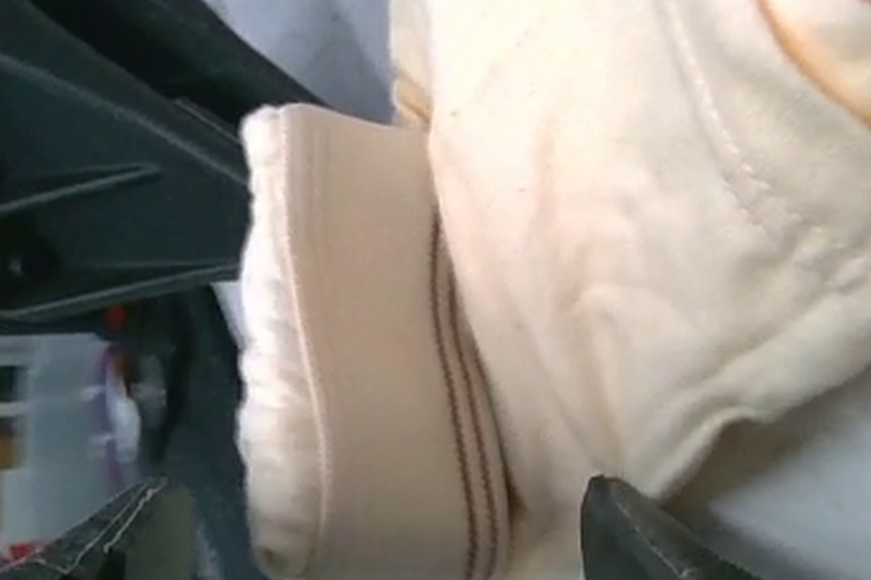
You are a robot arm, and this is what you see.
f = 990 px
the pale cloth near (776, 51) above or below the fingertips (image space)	above
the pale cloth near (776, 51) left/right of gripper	right
